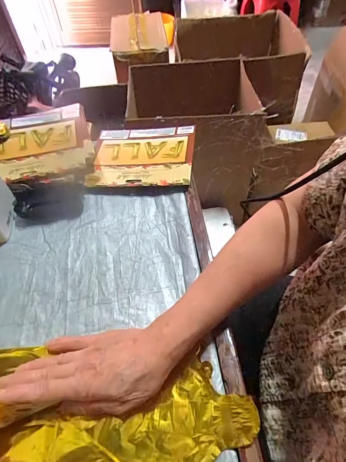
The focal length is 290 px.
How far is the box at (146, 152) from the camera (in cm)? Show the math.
Opposite edges: (94, 158), (193, 156)
True size ~ 18.2 cm
Size in pixels = sqrt((193 - 94)**2 + (158 - 156)**2) = 99 px
Distance from the camera = focal length * true size / size in pixels = 290 * 18.2 / 99 = 53.3 cm
